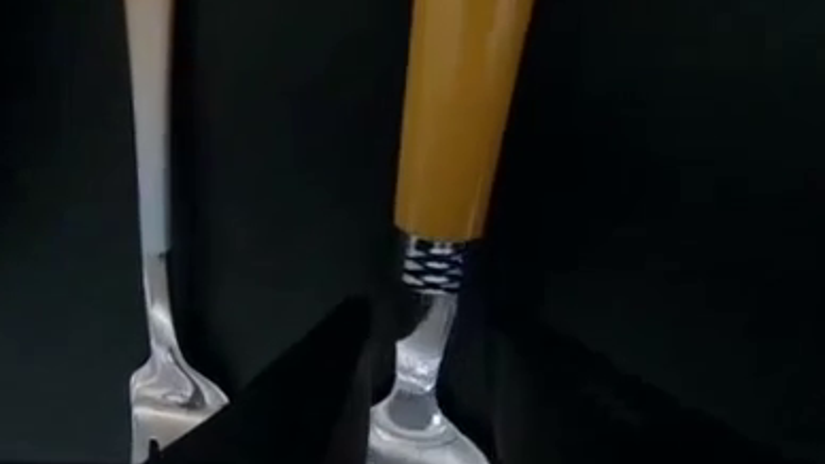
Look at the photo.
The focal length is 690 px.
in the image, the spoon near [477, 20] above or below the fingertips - above
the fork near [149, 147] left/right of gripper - left
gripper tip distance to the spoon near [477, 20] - 1.9 in
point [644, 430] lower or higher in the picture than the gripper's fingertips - lower
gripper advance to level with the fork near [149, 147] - 0.4 in
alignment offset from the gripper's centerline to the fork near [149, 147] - left 1.8 in and up 1.1 in
